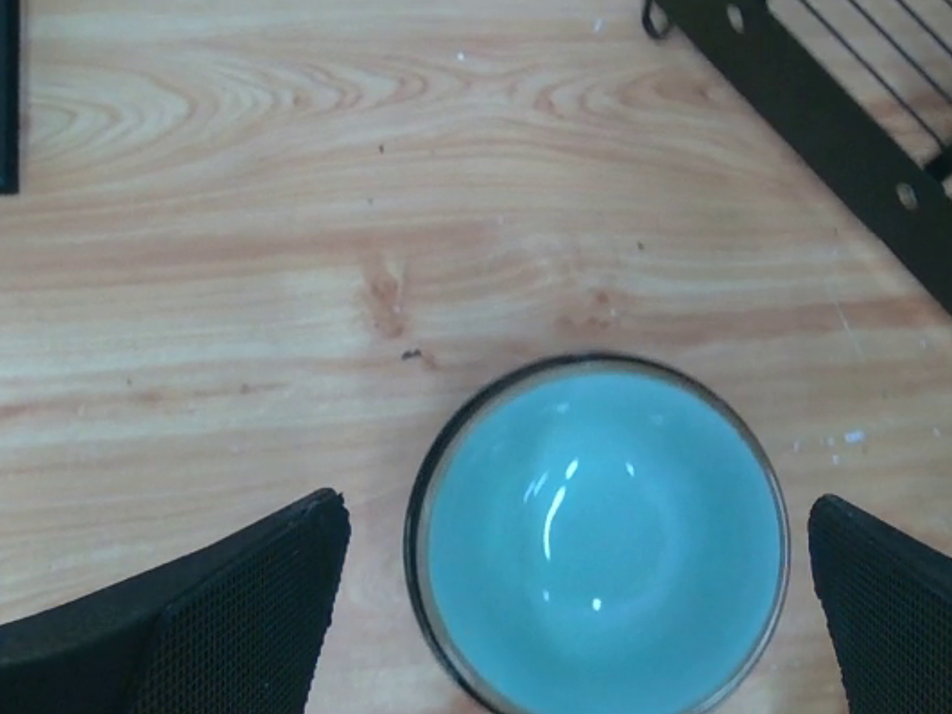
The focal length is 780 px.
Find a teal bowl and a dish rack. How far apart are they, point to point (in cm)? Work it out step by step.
Teal bowl: at (599, 549), depth ≈ 28.9 cm
Dish rack: at (909, 36), depth ≈ 36.6 cm
Gap across the image ≈ 27.5 cm
Depth gap = 36.6 − 28.9 = 7.7 cm
Total distance = √(gap across the image² + depth gap²) = √(27.5² + 7.7²) = 28.6 cm
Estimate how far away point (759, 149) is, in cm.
35.2
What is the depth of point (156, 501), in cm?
30.9
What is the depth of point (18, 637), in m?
0.08
